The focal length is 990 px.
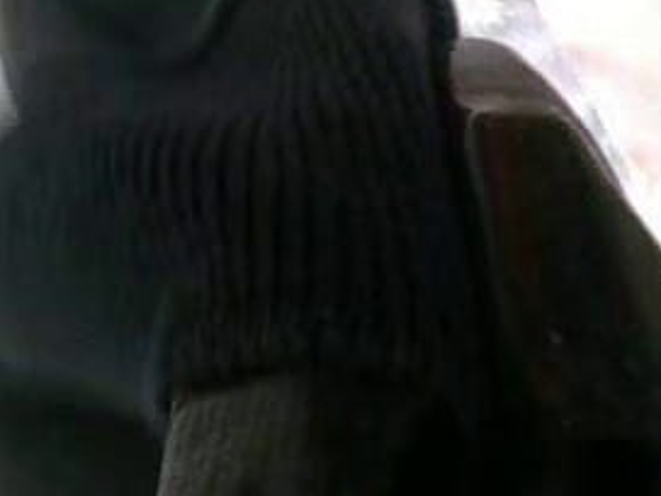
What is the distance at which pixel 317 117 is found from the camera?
0.064 m

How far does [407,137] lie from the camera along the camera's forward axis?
65 mm

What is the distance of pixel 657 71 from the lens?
663 mm

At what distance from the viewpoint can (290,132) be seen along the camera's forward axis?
2.50 inches

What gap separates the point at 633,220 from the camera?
6.9 centimetres
